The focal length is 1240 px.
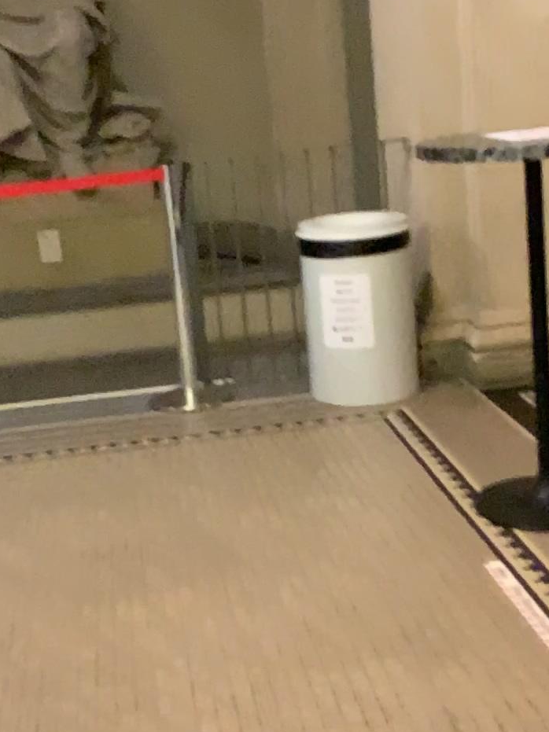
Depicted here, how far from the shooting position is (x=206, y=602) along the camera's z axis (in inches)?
132

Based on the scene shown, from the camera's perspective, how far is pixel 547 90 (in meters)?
4.91

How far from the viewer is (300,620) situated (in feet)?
10.5

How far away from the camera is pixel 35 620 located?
3.32m

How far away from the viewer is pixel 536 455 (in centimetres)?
394

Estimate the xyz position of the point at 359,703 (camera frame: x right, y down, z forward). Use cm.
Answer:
(19, 74, 279)

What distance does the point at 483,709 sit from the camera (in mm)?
2733

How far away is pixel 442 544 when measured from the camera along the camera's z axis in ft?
11.8

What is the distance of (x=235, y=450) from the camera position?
4614 mm

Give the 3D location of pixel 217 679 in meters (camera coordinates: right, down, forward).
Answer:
(-0.13, 0.73, 2.94)

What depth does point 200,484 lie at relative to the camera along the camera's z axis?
4.27 metres
